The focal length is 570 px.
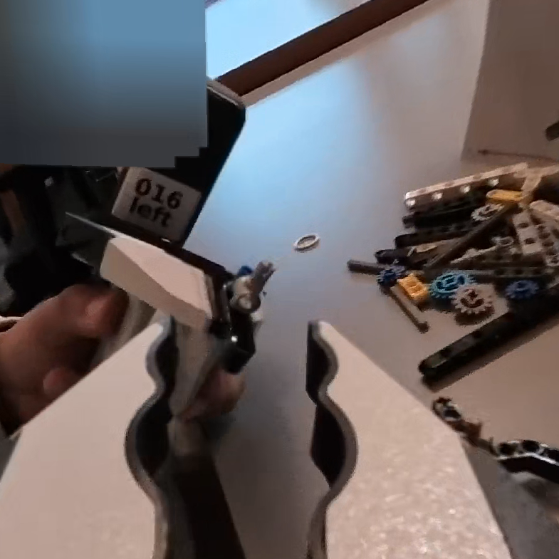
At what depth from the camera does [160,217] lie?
12.14 inches

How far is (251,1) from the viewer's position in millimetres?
1398

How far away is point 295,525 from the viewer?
0.203 metres

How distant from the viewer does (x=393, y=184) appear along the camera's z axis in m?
0.421

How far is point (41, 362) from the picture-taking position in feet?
0.858

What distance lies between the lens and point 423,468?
0.086 meters

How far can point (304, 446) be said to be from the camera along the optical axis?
236 millimetres

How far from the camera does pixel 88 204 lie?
3.481ft
